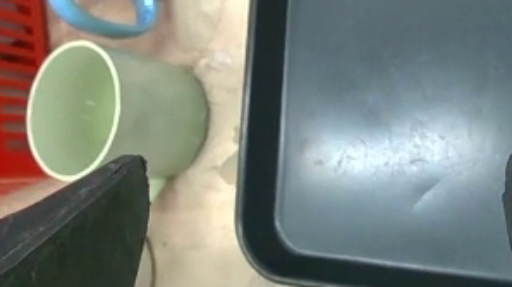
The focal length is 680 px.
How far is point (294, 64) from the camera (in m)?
0.445
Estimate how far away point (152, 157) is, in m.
0.435
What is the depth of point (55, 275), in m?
0.100
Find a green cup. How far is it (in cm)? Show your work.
Pixel: (138, 103)
Edge pixels: (30, 98), (201, 145)
Size in the image = √((201 - 30)² + (145 - 98)²) = 177 px
True size ≈ 11.5 cm
Depth = focal length × true size / size in the image = 680 × 11.5 / 177 = 44.2 cm
